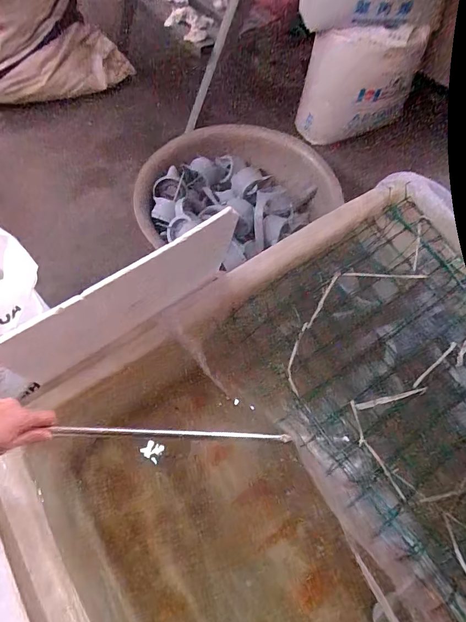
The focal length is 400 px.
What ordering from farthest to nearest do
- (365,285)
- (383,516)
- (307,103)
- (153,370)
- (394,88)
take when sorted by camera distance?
(307,103)
(394,88)
(365,285)
(153,370)
(383,516)

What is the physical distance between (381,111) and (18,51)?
116.4 centimetres

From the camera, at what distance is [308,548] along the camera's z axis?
787 mm

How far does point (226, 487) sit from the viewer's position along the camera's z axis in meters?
0.837

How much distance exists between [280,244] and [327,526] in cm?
58.4

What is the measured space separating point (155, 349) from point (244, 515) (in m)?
0.389

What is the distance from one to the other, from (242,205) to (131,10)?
55.3 centimetres

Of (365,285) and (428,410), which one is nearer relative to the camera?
(428,410)

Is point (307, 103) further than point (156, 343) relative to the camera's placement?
Yes

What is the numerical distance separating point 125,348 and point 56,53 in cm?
111.1

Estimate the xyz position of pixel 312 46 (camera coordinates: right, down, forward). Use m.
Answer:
(0.244, -0.809, 1.230)

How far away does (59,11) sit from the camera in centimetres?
114.7

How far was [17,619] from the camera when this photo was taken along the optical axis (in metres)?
0.523

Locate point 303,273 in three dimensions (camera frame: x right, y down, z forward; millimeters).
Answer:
(153, -82, 874)

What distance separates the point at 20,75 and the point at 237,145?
2.611 feet

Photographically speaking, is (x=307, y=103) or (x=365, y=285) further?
(x=307, y=103)

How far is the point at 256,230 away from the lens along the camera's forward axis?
109.4 centimetres

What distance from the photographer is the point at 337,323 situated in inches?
34.23

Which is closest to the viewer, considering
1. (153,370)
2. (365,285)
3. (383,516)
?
(383,516)

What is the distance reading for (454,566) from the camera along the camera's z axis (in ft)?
2.108

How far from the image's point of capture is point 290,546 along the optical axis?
79.4cm

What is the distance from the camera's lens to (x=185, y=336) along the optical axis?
2.666 feet

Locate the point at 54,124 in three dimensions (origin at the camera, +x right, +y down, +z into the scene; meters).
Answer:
(-0.693, -0.723, 1.563)
